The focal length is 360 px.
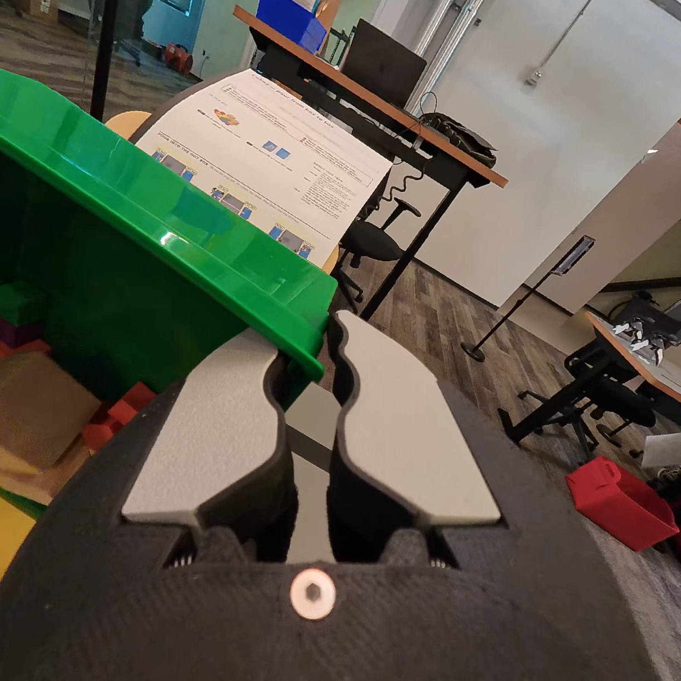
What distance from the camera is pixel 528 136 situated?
394.6cm

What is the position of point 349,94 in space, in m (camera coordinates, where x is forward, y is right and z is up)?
(1.484, 0.024, 0.988)

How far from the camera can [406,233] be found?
450.6 centimetres

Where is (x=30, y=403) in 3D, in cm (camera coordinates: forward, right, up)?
(19.7, -18.2, -3.7)

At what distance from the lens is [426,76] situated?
147.08 inches

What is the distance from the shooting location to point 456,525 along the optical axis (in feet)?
0.21

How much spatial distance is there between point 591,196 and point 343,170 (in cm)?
463.6

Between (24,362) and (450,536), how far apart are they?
25.0cm

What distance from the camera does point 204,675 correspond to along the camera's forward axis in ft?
0.13

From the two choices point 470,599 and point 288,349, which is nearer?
point 470,599

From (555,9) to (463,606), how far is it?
495.1 cm

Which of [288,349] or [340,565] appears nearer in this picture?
[340,565]

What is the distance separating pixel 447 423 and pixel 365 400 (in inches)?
0.74

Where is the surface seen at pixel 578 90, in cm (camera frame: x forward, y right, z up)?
(374.4, 225.4, 240.4)

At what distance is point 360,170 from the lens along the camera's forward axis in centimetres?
57.1

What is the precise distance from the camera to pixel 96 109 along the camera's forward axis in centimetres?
154.1

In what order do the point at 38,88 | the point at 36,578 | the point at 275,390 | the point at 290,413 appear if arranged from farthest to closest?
the point at 290,413
the point at 38,88
the point at 275,390
the point at 36,578

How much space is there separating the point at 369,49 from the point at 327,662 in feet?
6.29

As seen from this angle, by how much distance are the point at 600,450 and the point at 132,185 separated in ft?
12.75

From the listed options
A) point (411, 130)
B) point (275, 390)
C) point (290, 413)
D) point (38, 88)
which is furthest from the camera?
point (411, 130)

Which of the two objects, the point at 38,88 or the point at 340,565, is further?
the point at 38,88

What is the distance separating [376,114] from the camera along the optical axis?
151.2 cm

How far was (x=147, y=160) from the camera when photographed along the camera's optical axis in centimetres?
15.1
